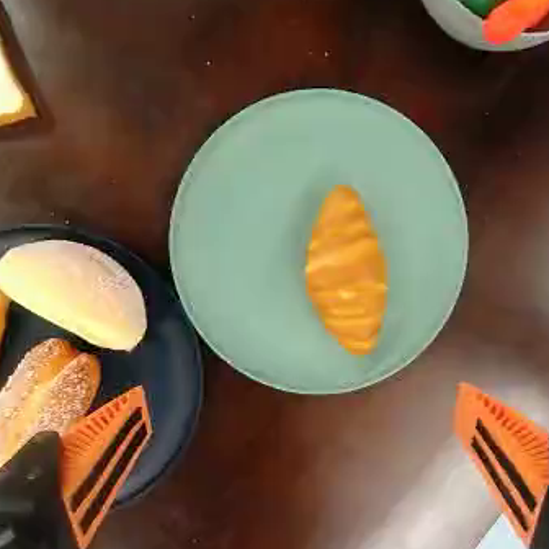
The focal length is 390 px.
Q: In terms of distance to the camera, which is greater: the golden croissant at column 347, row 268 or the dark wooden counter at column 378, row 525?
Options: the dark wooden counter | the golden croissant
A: the dark wooden counter
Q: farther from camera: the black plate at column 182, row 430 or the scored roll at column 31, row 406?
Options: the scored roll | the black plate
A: the black plate
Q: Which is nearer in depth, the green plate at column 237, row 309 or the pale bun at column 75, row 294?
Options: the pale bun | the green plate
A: the pale bun
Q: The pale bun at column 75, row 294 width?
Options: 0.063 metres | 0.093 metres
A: 0.063 metres
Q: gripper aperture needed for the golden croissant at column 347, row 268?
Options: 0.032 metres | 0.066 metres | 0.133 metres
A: 0.066 metres
